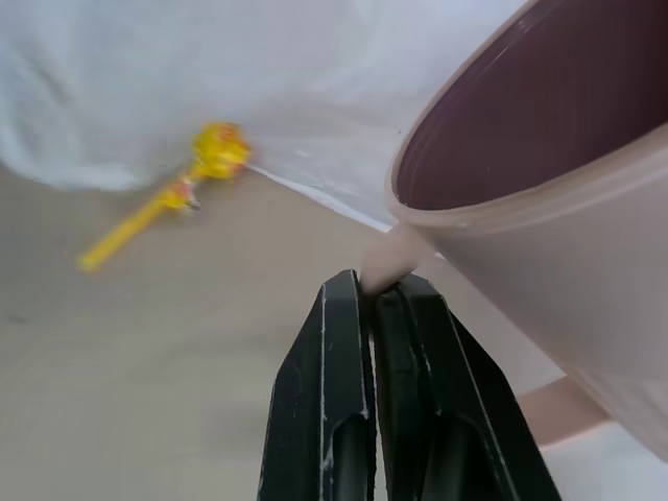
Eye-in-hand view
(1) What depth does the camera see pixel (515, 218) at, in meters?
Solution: 0.057 meters
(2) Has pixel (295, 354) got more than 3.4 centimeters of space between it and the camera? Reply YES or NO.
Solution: YES
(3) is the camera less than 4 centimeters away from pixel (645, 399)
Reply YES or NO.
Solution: NO
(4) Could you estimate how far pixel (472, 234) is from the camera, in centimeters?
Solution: 6.3 centimeters
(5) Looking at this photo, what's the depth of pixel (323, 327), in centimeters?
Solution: 7.0 centimeters
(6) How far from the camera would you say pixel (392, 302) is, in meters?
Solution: 0.077 meters
